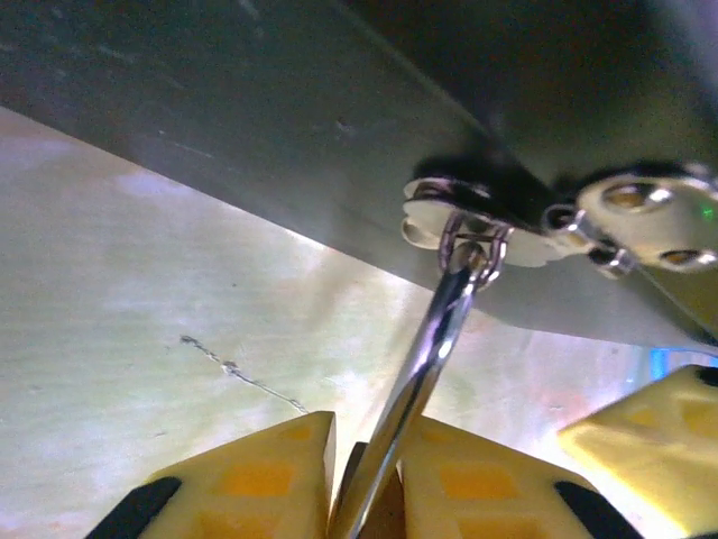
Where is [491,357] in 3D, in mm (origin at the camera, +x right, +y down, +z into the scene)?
(49, 32, 161)

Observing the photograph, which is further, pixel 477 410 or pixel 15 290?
pixel 477 410

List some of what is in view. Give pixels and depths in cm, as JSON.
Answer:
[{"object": "hasp", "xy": [466, 219], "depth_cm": 5.9}]

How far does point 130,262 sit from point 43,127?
26 mm

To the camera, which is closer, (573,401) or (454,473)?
(454,473)

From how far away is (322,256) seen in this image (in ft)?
0.361

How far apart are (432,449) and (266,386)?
44 millimetres

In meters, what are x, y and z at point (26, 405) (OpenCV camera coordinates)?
(-0.055, 0.023, 0.073)

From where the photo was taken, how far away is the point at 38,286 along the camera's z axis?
73mm

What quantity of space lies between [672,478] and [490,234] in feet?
0.328

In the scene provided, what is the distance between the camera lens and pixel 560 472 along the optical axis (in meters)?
0.065

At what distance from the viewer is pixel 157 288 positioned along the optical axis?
3.35 inches

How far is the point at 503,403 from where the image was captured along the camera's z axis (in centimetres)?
16.8

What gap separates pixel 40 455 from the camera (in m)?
0.074

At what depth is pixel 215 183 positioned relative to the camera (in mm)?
82

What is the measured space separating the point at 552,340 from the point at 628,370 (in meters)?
0.101

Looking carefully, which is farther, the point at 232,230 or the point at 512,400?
the point at 512,400

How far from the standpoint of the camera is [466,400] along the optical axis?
0.152m
